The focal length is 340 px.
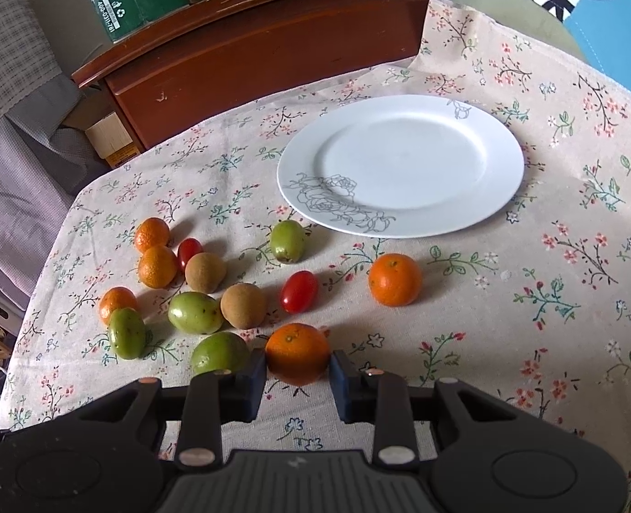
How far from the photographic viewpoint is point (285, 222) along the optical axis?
0.759 feet

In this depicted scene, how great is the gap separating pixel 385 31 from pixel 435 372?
0.402 m

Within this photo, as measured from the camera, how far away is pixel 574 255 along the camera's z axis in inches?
6.91

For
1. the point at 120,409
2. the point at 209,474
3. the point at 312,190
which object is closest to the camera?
the point at 209,474

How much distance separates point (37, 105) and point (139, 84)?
11.86 inches

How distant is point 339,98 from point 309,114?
2.17 inches

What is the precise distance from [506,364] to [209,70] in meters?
0.431

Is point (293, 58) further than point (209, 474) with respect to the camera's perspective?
Yes

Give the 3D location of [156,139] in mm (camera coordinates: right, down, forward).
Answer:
(-223, -169, 423)

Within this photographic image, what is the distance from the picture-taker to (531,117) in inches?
10.41

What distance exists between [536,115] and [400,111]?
5.56 inches

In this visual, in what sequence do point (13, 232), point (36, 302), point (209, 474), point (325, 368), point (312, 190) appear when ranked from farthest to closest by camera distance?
1. point (13, 232)
2. point (36, 302)
3. point (312, 190)
4. point (325, 368)
5. point (209, 474)

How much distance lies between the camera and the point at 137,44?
1.004 feet

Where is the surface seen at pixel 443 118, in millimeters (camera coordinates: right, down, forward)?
(125, -135, 293)

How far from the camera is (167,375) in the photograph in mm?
193

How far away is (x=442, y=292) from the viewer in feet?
0.613

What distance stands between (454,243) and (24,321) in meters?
0.425

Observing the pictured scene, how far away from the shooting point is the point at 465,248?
0.204m

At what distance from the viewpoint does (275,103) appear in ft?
1.298

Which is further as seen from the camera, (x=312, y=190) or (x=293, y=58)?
(x=293, y=58)

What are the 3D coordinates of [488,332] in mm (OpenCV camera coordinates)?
(94, 39, 162)

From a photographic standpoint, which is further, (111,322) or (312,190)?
(312,190)

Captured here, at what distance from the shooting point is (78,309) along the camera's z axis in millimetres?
264
